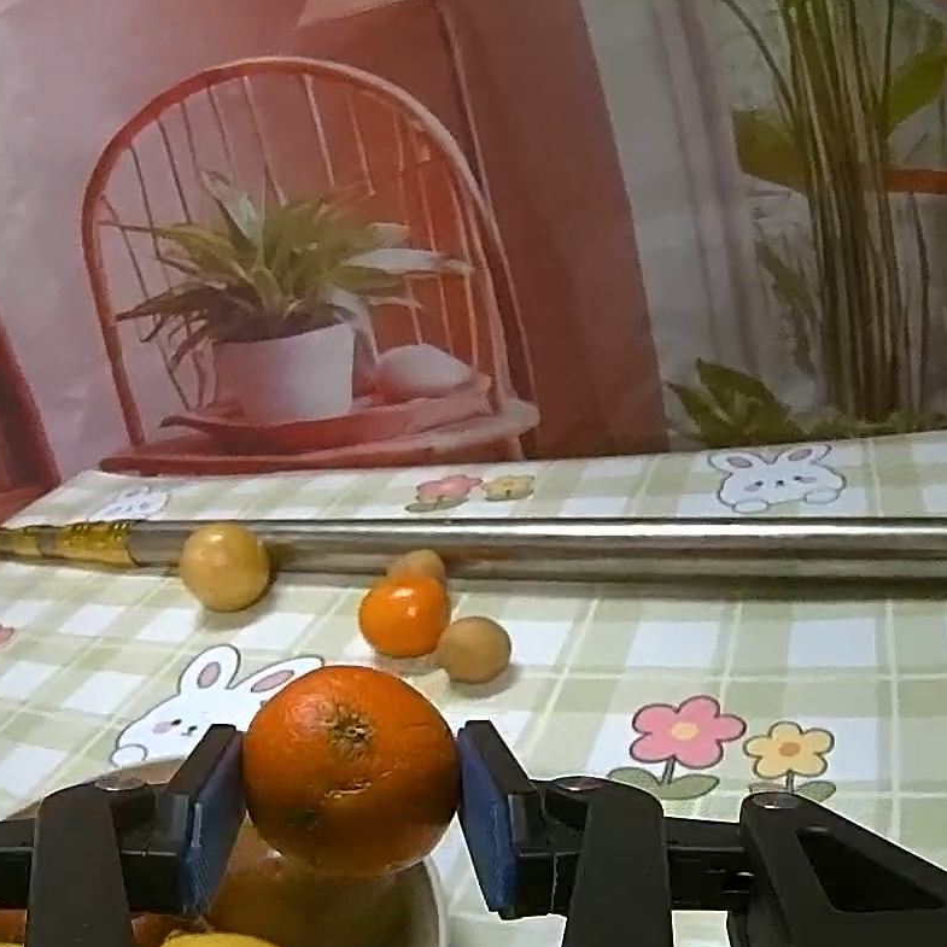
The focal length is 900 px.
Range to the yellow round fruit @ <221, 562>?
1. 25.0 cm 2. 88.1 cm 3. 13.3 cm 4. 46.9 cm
4. 46.9 cm

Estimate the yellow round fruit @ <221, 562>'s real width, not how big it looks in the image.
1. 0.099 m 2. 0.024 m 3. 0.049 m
3. 0.049 m

